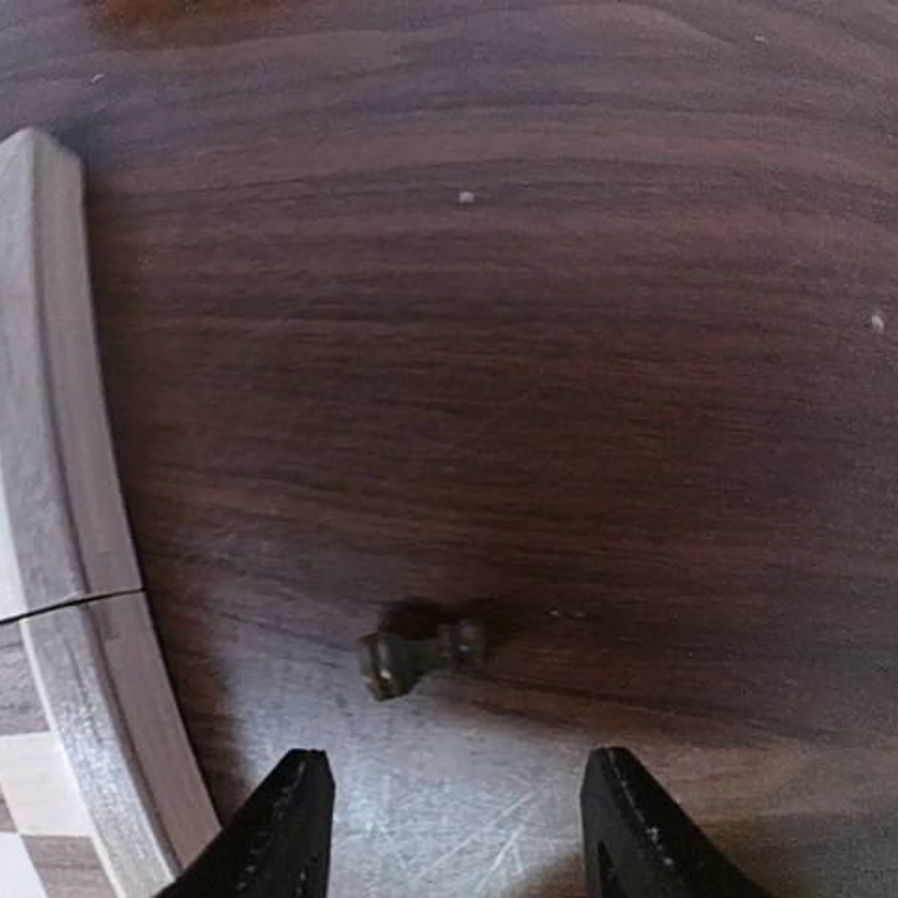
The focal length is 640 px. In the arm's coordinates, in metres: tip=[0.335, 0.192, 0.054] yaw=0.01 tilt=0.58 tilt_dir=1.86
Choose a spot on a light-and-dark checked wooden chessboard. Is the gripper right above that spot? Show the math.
Light-and-dark checked wooden chessboard: pixel (15, 758)
Going straight down, the gripper lands at: (491, 711)
Gap right in the picture ≈ -0.121 m
Gap up in the picture ≈ -0.021 m
Picture right, in the arm's axes = (cos(yaw), sin(yaw)) = (cos(0.01), sin(0.01)) = (1.000, 0.010)
Picture up, in the arm's axes = (-sin(yaw), cos(yaw)) = (-0.010, 1.000)
Move = gap right · picture right + gap up · picture up = -0.121 · (1.000, 0.010) + (-0.021) · (-0.010, 1.000) = (-0.121, -0.022) m
New position = tip + move = (0.335, 0.192) + (-0.121, -0.022) = (0.214, 0.170) m
Distance to move = √((-0.121)² + (-0.022)²) = 0.123 m
Lined up (within 0.02 m)? 0.123 ≥ 0.02, so no
